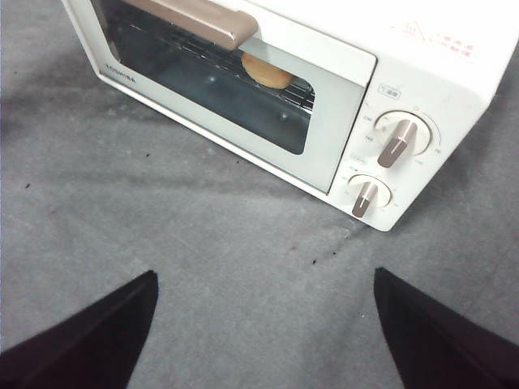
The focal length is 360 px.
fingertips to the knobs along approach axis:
11.7 cm
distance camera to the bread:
30.4 cm
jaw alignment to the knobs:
Right 7.9 cm / up 2.0 cm
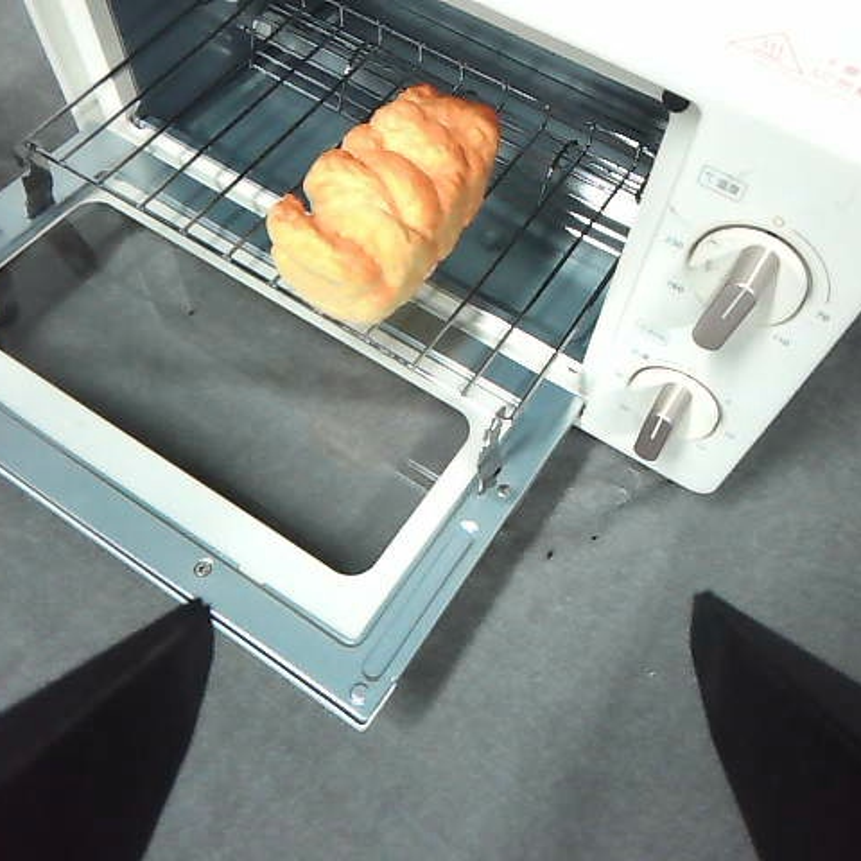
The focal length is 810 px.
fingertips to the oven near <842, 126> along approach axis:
11.4 cm
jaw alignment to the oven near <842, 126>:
Right 9.7 cm / up 6.9 cm
